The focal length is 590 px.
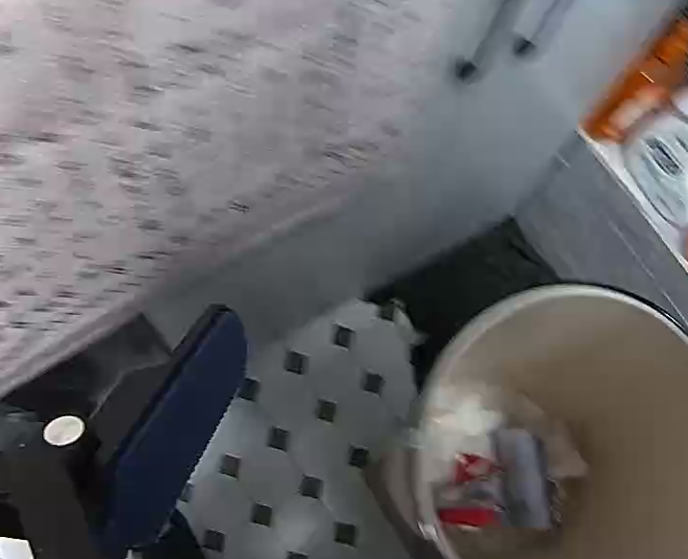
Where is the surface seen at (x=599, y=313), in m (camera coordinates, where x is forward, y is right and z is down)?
(0.409, 0.186, 0.031)

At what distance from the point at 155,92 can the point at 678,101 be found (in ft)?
2.343

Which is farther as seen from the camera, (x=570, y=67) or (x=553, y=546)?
(x=570, y=67)

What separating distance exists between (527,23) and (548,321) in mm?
232

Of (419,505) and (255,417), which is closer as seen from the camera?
(419,505)

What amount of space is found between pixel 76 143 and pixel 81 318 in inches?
6.82

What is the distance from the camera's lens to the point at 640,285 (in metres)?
0.894

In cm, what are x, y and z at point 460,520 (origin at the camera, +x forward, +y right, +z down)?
(51.2, 9.6, 22.8)

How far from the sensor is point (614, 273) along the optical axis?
93.8 centimetres

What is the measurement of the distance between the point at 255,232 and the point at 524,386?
307 mm

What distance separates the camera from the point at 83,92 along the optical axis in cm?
21.5

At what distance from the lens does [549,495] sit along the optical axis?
517 millimetres

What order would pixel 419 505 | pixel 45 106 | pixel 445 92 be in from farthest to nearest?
pixel 445 92 > pixel 419 505 > pixel 45 106

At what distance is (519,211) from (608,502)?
717 millimetres

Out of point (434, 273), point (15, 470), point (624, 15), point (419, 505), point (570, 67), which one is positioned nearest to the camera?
point (15, 470)

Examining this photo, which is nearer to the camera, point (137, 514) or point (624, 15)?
point (137, 514)

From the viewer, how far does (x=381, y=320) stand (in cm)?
109.5

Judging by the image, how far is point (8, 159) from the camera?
22.2 centimetres

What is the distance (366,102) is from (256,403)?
0.763 m

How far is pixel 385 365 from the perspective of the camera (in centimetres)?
107.1

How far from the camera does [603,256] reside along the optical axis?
3.088 ft

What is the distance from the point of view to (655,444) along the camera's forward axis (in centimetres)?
43.3

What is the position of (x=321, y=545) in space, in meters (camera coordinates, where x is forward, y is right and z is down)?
(0.950, -0.058, 0.462)
